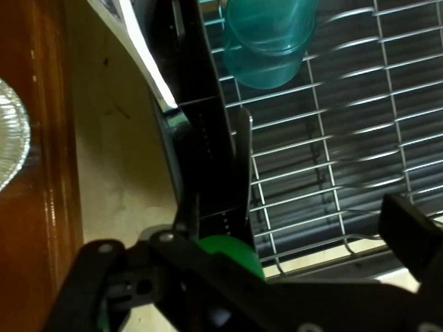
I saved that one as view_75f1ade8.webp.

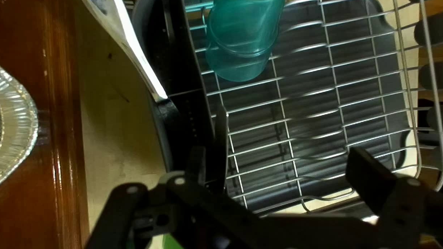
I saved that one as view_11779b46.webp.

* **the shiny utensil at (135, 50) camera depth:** 0.216 meters
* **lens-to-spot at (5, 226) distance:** 0.241 meters
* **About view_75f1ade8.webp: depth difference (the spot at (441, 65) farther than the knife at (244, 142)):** 0.189 meters
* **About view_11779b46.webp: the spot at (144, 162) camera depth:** 0.412 meters
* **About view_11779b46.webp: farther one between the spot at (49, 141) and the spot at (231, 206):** the spot at (49, 141)
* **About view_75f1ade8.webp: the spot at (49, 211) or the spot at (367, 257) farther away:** the spot at (367, 257)
